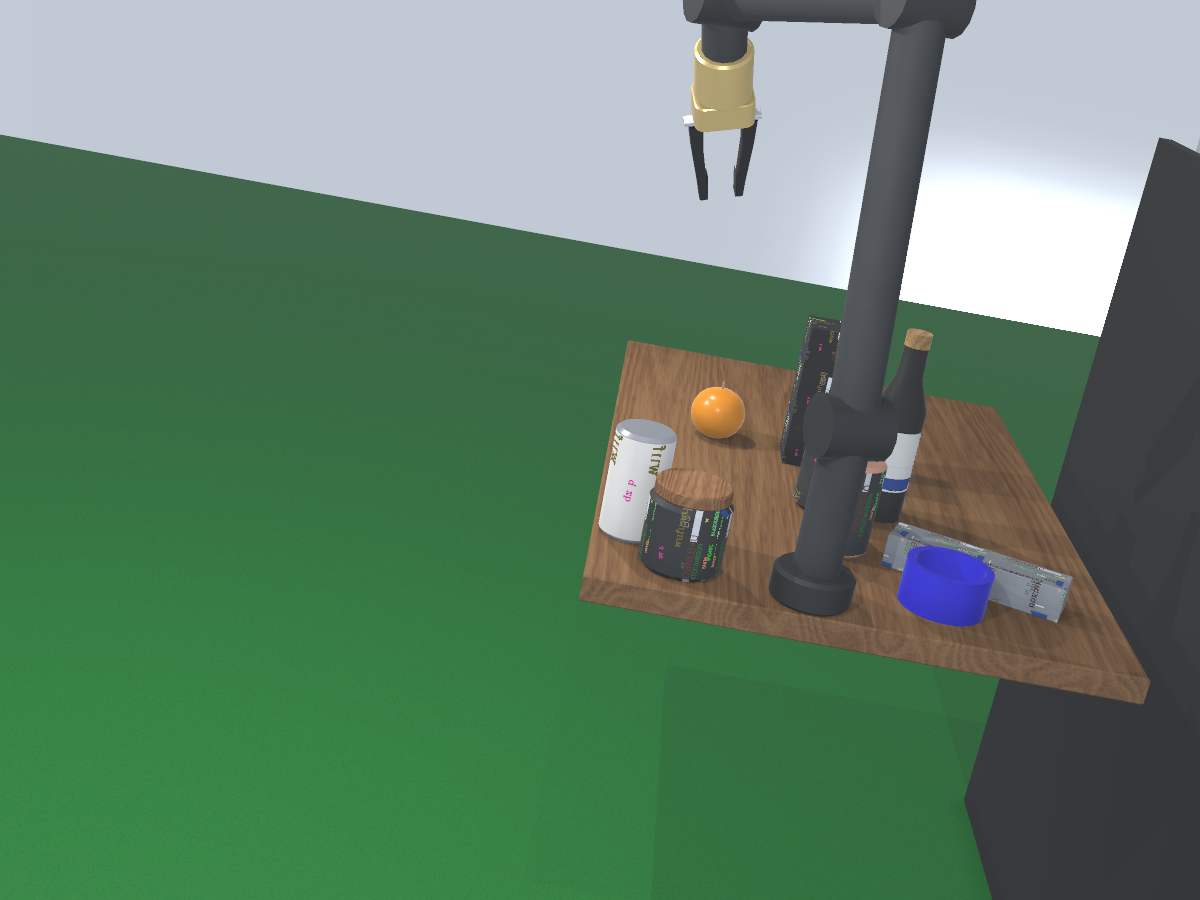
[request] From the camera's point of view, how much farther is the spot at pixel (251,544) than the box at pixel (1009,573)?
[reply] Approximately 4.8 feet.
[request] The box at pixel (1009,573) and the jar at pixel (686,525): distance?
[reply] About 1.2 feet, straight-line.
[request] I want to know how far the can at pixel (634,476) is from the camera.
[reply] Somewhere near 5.3 feet.
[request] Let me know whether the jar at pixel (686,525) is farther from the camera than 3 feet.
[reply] Yep.
